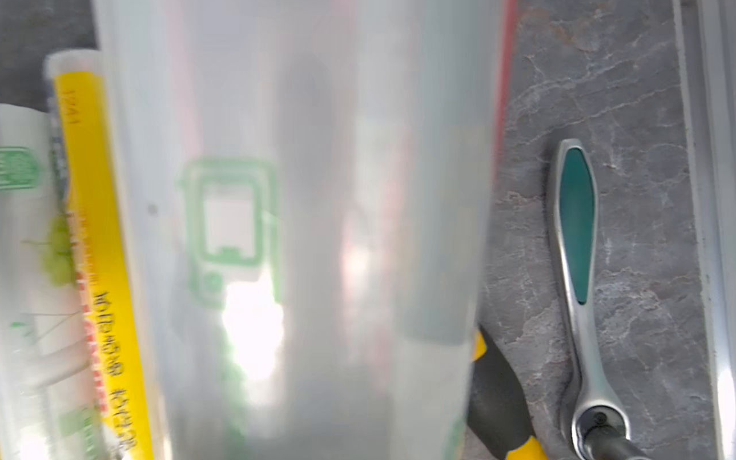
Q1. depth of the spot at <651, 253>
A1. Estimated at 0.222 m.

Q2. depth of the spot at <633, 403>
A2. Estimated at 0.219 m.

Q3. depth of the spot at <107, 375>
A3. Estimated at 0.157 m.

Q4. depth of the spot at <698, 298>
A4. Estimated at 0.224 m.

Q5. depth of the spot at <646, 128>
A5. Estimated at 0.224 m.

